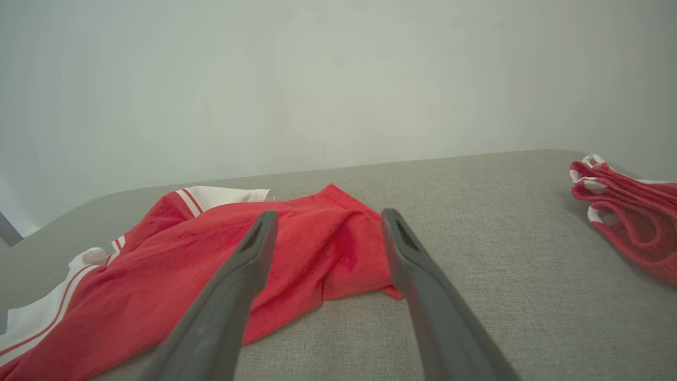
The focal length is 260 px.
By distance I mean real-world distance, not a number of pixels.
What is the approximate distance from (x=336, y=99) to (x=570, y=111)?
50.4cm

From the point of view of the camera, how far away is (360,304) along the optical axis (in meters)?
0.21

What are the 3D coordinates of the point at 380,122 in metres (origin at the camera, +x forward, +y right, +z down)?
(0.594, 0.093, -0.200)

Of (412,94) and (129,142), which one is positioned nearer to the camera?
(412,94)

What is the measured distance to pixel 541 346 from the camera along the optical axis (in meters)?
0.17

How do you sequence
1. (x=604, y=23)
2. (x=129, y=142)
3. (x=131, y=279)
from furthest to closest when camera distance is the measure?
(x=129, y=142)
(x=604, y=23)
(x=131, y=279)

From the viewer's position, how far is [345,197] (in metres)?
0.33

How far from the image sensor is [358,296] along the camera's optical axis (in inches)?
8.64

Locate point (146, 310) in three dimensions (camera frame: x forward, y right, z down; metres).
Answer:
(0.206, -0.158, 0.083)

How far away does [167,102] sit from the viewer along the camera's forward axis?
627 mm

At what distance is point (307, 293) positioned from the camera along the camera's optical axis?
202 millimetres

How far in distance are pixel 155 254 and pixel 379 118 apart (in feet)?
1.66

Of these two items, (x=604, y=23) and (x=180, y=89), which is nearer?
(x=604, y=23)

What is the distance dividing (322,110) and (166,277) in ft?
1.58

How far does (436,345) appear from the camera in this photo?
0.06 meters

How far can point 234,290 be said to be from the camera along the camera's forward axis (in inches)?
2.80

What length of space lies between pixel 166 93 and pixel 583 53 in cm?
90.8

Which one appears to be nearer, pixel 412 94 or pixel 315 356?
pixel 315 356

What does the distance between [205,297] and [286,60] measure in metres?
0.60

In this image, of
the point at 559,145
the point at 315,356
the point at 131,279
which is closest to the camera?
the point at 315,356

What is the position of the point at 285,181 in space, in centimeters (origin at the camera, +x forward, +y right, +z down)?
(45.4, -9.6, -4.9)

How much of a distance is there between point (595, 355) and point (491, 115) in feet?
1.73

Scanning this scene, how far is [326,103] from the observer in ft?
1.93
